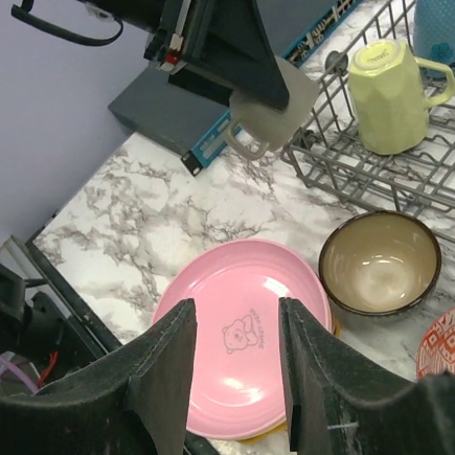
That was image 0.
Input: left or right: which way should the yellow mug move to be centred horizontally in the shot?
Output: Left
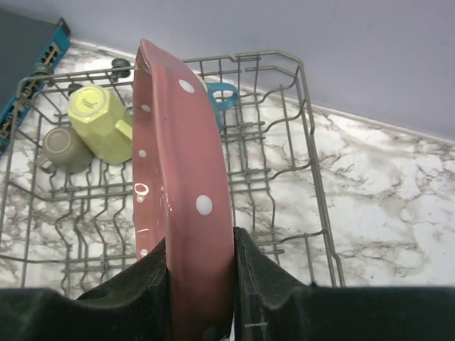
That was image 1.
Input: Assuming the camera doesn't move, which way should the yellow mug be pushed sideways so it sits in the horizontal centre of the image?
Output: Right
